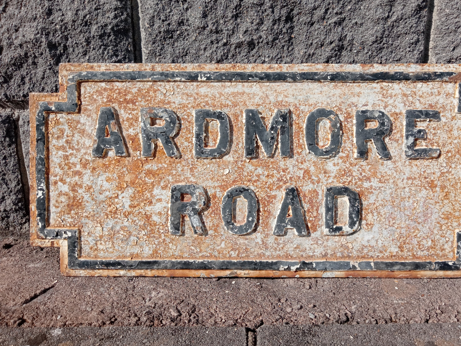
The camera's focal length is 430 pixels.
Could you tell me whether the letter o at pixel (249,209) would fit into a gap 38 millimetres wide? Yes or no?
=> No.
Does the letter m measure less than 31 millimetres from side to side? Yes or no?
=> No.
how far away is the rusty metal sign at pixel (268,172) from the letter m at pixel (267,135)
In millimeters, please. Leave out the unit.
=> 61
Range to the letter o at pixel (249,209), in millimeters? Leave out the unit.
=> 693
